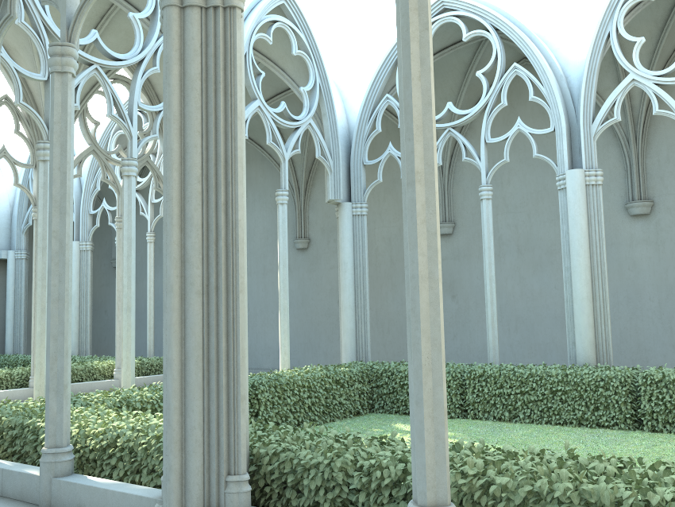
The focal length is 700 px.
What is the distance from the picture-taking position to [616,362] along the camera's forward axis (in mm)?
15150

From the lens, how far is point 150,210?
59.2 feet

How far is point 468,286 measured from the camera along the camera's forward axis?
17.3m

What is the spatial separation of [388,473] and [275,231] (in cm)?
1717

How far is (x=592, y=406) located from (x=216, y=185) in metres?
7.71

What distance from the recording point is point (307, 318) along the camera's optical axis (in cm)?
2015

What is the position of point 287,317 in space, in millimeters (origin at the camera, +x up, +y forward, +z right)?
(-1121, 12363, -885)

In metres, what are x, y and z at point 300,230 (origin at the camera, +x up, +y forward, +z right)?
(0.65, 20.31, -1.07)

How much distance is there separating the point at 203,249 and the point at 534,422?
781cm

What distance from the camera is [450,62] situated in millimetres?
16182

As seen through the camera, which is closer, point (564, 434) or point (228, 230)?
point (228, 230)

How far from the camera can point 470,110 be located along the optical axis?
12925 millimetres

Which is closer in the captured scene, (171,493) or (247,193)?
(171,493)

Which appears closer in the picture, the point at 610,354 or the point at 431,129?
the point at 431,129

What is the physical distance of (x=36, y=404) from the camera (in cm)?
748

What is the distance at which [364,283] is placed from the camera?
553 inches

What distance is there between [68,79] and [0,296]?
18226 mm

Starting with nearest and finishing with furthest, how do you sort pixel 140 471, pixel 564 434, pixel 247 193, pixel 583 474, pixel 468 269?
pixel 583 474 < pixel 140 471 < pixel 564 434 < pixel 468 269 < pixel 247 193

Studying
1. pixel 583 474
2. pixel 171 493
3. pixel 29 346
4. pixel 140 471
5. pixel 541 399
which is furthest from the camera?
pixel 29 346

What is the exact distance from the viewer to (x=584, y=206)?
1138cm

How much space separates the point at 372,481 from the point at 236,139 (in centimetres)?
229

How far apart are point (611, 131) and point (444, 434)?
44.6ft

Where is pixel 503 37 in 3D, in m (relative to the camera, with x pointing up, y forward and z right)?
(4.63, 15.10, 3.55)
